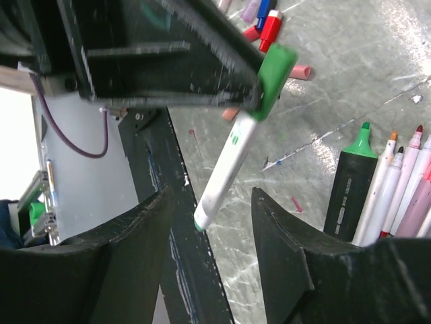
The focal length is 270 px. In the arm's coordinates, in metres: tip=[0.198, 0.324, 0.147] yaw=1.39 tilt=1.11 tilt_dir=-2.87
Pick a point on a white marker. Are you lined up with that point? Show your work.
White marker: at (225, 162)
Where the gripper would land if lowered vertically: (210, 193)
Error right in the picture: about 0.016 m
Error up in the picture: about 0.017 m
Picture right, in the arm's axes = (cos(yaw), sin(yaw)) = (cos(1.39), sin(1.39)) = (0.180, 0.984)
Picture up, in the arm's axes = (-sin(yaw), cos(yaw)) = (-0.984, 0.180)
Move = error right * picture right + error up * picture up = 0.016 * (0.180, 0.984) + 0.017 * (-0.984, 0.180) = (-0.014, 0.019) m
New position = tip + move = (0.198, 0.324) + (-0.014, 0.019) = (0.184, 0.343) m
Distance to move = sqrt((-0.014)^2 + 0.019^2) = 0.024 m
Lined up (within 0.02 m)? 0.024 >= 0.02, so no
